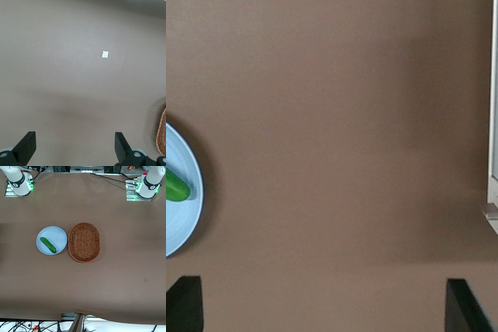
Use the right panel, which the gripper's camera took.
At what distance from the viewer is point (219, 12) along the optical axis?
20.51 inches

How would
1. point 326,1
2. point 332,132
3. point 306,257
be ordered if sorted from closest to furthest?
point 326,1
point 332,132
point 306,257

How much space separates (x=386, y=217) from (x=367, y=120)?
13.7cm

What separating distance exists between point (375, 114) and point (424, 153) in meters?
0.09

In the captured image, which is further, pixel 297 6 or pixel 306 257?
pixel 306 257

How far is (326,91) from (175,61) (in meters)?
0.20

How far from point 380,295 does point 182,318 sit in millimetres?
513

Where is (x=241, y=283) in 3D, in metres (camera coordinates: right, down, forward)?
(-0.129, 0.168, 0.615)

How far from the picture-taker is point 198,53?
0.54m

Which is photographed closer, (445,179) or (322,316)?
(445,179)

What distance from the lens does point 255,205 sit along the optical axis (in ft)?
1.92

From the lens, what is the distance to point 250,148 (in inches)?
22.18

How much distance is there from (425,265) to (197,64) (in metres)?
0.41

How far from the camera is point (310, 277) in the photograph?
606 millimetres

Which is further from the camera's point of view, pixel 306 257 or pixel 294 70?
pixel 306 257

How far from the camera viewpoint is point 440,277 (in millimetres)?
593

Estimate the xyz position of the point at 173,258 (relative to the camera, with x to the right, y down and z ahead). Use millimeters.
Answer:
(-224, 131, 613)

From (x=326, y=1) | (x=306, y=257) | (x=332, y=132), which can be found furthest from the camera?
(x=306, y=257)

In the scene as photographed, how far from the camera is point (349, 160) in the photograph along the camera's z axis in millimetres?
558

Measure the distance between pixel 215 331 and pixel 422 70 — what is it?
482 mm

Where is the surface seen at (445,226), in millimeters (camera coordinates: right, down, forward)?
(159, 84, 573)

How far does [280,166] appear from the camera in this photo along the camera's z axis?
56.7cm

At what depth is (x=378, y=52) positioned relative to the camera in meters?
0.52
